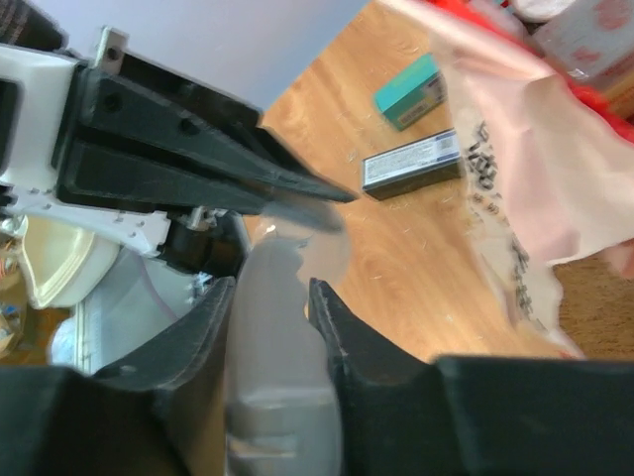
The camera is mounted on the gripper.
Could you estimate how far the spot at (151, 177) is from the camera? Tell me briefly.
Answer:
Its depth is about 0.184 metres.
What's the camera's distance to the spot at (106, 331)? Tell me briefly.
Answer:
I'd estimate 0.909 metres.
Calculate the distance from the spot at (151, 177) to the spot at (527, 102). Tell me briefly.
Answer:
About 0.155 metres.
Could you work out the distance between the spot at (576, 310) and the spot at (149, 379)? Tell me briefly.
Answer:
~0.420 metres
If you measured from the camera, how much farther would the spot at (576, 310) be than the spot at (527, 102)? Tell me briefly.
Answer:
by 0.228 metres
What's the camera's distance to the spot at (300, 407)? Tell me briefly.
Answer:
About 0.089 metres.
Is the spot at (149, 379) less than 0.14 metres out from the lens? Yes or no?
Answer:
Yes.
